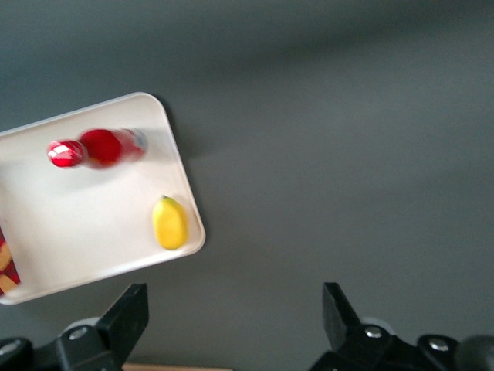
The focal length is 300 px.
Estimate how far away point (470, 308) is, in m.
0.541
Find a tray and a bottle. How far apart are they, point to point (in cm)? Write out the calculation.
Tray: at (76, 226), depth ≈ 48.1 cm
Bottle: at (100, 148), depth ≈ 34.4 cm
Difference across the image ≈ 15.5 cm
Depth difference = 48.1 − 34.4 = 13.7 cm
Distance = √(difference across the image² + depth difference²) = √(15.5² + 13.7²) = 20.7 cm
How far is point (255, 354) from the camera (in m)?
0.538
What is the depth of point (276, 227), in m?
0.500
